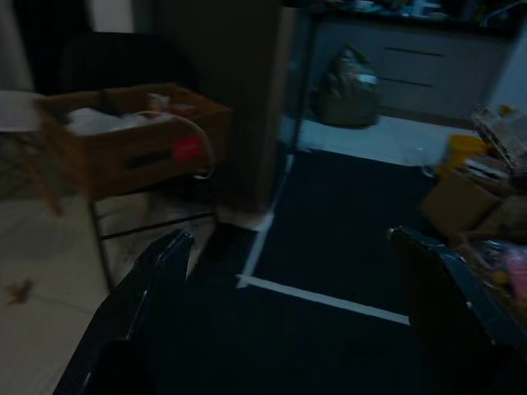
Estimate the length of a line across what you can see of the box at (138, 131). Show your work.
Actual span ≈ 49.3 cm
Edges: (52, 153), (229, 109)
Apparent span = √((229 - 52)² + (153 - 109)²) = 182 px
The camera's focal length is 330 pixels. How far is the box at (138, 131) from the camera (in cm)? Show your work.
Distance = focal length × actual span / apparent span = 330 × 49.3 / 182 = 89.4 cm
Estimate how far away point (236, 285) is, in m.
1.107
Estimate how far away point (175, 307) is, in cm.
8.9
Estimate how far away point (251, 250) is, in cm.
125.8
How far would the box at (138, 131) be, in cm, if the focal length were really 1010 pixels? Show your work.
Distance = focal length × actual span / apparent span = 1010 × 49.3 / 182 = 273.6 cm
